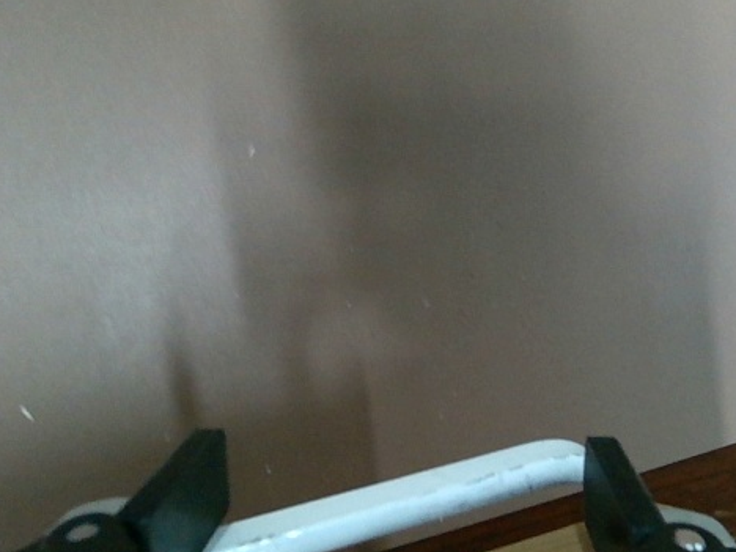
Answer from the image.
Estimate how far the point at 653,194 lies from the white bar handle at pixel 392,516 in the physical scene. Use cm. 23.0
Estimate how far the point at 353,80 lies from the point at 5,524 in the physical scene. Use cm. 24.7
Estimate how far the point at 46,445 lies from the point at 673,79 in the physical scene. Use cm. 34.2
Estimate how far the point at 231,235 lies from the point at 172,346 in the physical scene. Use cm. 5.6
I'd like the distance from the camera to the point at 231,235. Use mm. 277
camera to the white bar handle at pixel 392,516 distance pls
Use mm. 145
